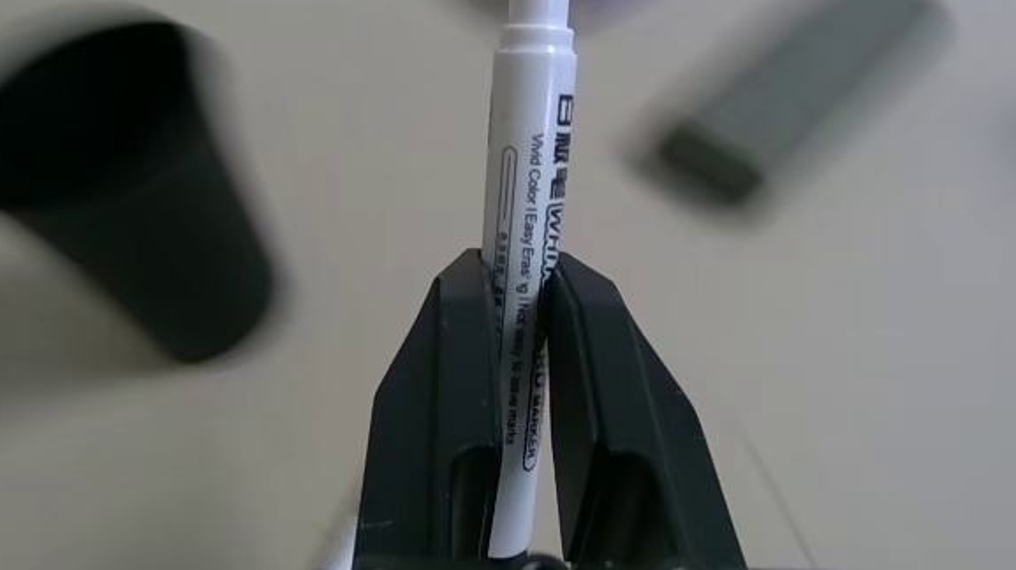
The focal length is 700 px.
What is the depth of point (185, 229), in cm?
23.7
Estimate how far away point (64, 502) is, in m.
0.286
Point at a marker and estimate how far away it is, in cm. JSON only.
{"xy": [536, 62], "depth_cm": 10.9}
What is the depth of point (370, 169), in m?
0.364
